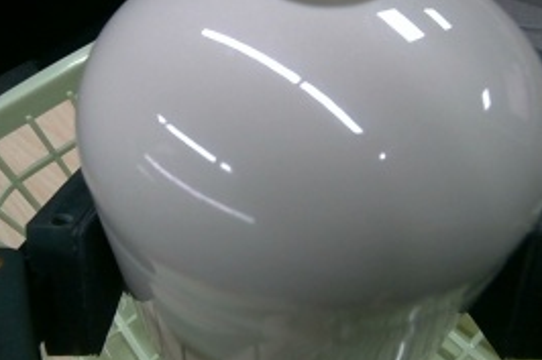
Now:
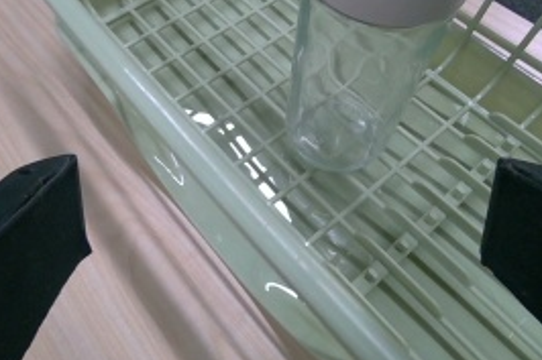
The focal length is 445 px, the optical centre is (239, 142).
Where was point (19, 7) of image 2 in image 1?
hidden
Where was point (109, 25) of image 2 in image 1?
hidden
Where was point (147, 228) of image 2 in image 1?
out of view
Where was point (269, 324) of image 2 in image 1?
out of view
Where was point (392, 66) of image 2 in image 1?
out of view
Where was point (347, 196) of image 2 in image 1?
out of view
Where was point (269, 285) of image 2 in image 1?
out of view
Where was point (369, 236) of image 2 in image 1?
out of view
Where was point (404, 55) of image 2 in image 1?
out of view
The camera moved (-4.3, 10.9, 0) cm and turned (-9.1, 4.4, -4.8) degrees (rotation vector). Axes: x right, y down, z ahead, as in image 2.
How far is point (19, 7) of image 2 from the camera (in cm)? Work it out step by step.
In image 1: hidden, so can't triangulate
Depth by eye ≈ 37.5 cm
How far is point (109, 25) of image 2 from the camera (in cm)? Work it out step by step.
In image 1: hidden, so can't triangulate
Depth by eye ≈ 32.0 cm
